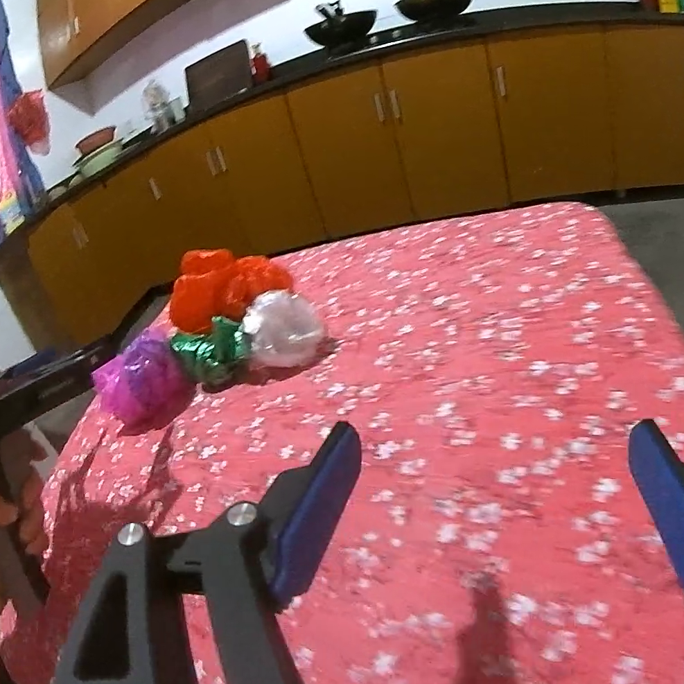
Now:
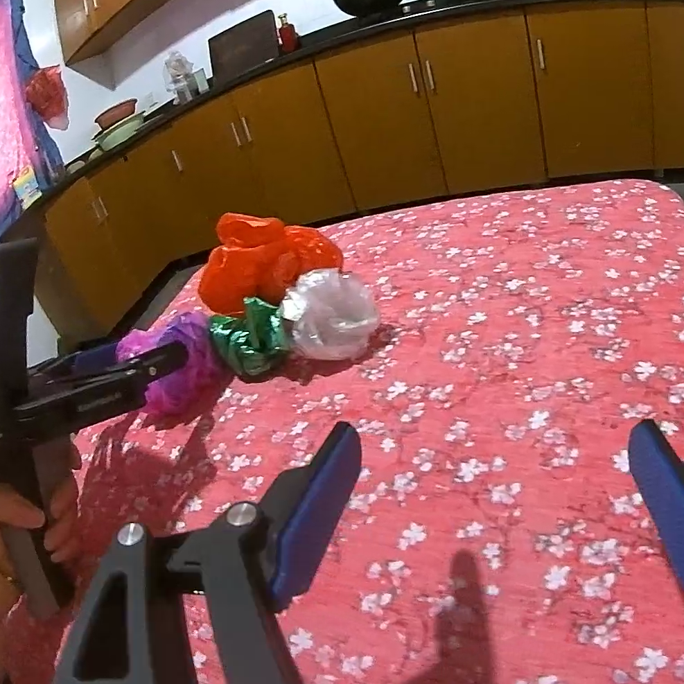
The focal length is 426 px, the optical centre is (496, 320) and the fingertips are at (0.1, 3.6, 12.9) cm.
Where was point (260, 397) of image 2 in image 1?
[226, 400]
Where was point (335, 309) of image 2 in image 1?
[286, 323]
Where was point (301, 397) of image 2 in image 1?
[260, 398]
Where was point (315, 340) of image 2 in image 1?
[270, 350]
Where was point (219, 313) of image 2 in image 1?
[186, 332]
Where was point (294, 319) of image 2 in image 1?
[252, 333]
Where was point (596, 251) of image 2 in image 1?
[514, 269]
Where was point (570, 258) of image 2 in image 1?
[491, 275]
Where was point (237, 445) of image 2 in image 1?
[207, 438]
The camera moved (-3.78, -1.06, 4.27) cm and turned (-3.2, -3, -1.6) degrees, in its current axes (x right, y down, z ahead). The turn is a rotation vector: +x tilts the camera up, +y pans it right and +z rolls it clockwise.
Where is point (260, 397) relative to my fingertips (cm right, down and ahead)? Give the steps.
In image 1: (226, 400)
Lens distortion: too large to triangulate
Estimated depth ~ 23.6 cm
Right of the camera ~ -14.9 cm
Down from the camera ~ 4.8 cm
Offset = (right, down, depth) - fingertips = (-14.9, 4.8, 23.6) - (0.1, 3.6, 12.9) = (-15.0, 1.2, 10.7) cm
Between the fingers? no
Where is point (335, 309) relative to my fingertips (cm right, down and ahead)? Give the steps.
In image 1: (286, 323)
Lens distortion: too large to triangulate
Estimated depth ~ 23.3 cm
Right of the camera ~ -9.2 cm
Down from the camera ~ -0.7 cm
Offset = (right, down, depth) - fingertips = (-9.2, -0.7, 23.3) - (0.1, 3.6, 12.9) = (-9.3, -4.3, 10.4) cm
Between the fingers? no
